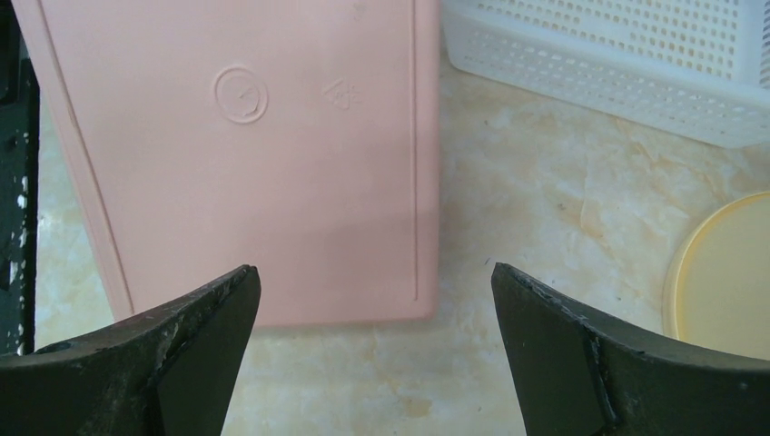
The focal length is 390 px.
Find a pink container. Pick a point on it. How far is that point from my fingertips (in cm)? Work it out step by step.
Where the fingertips would meet: at (374, 275), depth ~ 14.9 cm
Pink container: at (244, 109), depth ~ 19.0 cm
Forward = object depth - fingertip depth = 19.0 - 14.9 = 4.1 cm
Right of the fingertips ~ -6.4 cm
Down from the fingertips ~ -7.4 cm
Total distance = sqrt(forward**2 + right**2 + down**2) = sqrt(4.1**2 + (-6.4)**2 + (-7.4)**2) = 10.6 cm
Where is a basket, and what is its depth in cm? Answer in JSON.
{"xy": [658, 63], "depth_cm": 25.9}
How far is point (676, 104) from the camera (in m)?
0.293
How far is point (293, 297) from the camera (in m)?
0.224
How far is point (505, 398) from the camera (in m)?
0.294
